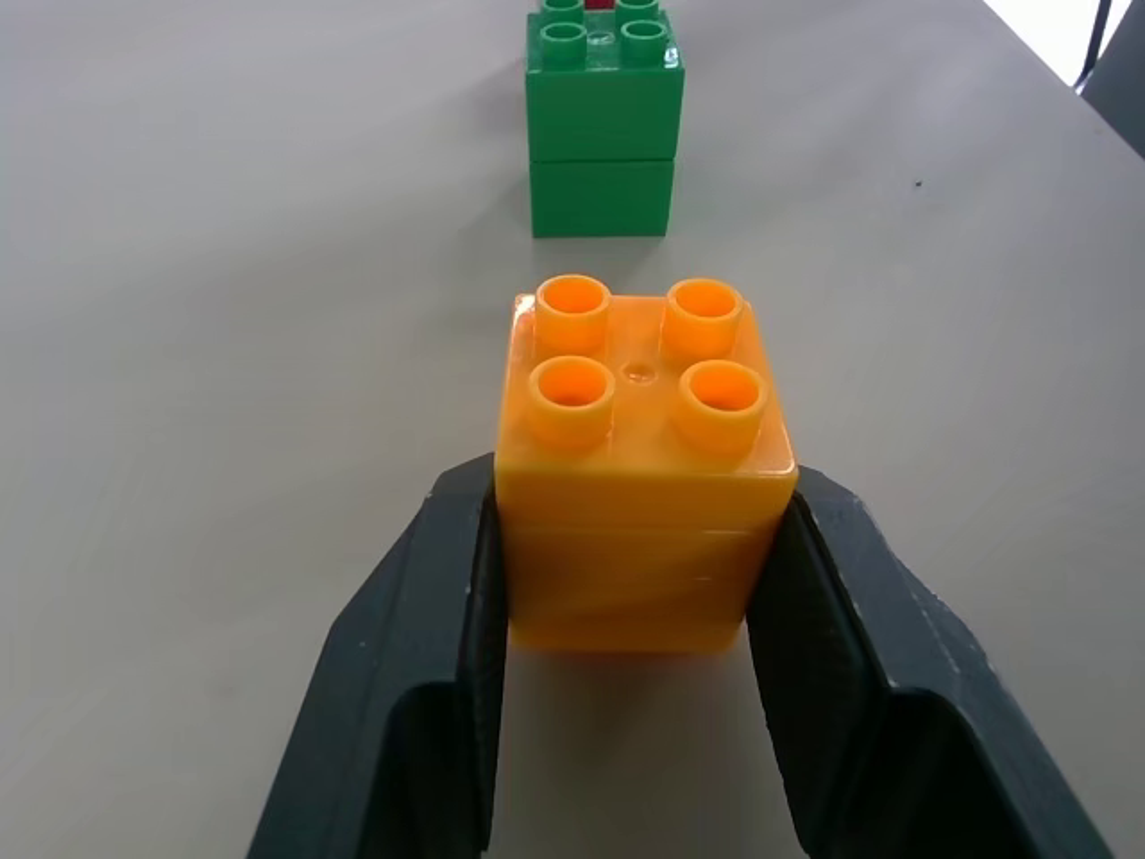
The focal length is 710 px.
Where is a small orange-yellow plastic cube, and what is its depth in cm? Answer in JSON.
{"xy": [646, 473], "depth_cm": 7.4}
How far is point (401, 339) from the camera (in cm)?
13.4
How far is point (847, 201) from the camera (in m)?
0.16
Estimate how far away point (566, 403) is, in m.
0.08
